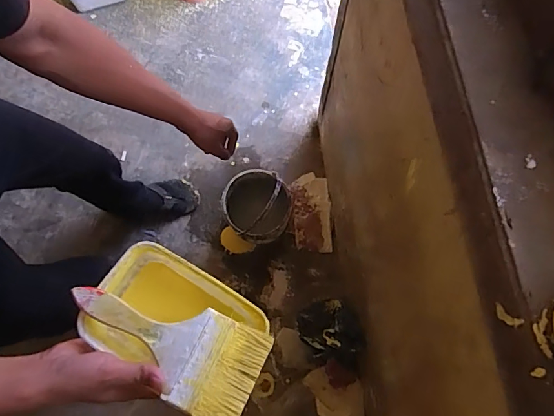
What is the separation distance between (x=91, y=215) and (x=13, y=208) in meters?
0.259

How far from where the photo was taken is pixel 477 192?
16.26 inches

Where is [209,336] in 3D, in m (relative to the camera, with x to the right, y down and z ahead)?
(-0.068, 0.129, 0.438)

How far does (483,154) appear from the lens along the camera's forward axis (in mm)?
403

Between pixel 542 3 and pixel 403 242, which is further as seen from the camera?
pixel 403 242

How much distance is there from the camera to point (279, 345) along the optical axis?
1205 millimetres

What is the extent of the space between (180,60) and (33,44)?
1.100 m

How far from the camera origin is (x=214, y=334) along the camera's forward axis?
17.32 inches

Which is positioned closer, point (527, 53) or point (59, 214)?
point (527, 53)

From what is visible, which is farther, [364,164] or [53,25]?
[364,164]

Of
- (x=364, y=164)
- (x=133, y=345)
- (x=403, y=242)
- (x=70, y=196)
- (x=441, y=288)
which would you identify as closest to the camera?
(x=133, y=345)

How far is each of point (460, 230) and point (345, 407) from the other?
0.881 metres

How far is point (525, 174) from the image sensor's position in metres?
0.400

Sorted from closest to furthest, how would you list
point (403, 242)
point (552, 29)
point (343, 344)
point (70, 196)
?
1. point (552, 29)
2. point (403, 242)
3. point (343, 344)
4. point (70, 196)

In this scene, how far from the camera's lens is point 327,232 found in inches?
51.34

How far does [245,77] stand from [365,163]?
2.413 feet

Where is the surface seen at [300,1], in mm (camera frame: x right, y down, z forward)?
(82, -735, 1498)

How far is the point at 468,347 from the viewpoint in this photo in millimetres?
473

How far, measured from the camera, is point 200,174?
1.357m

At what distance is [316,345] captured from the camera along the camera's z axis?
113.4cm

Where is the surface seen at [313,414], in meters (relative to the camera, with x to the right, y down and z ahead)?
(0.096, 0.553, 1.195)

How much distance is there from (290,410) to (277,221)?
1.694 ft

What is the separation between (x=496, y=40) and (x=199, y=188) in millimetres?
998
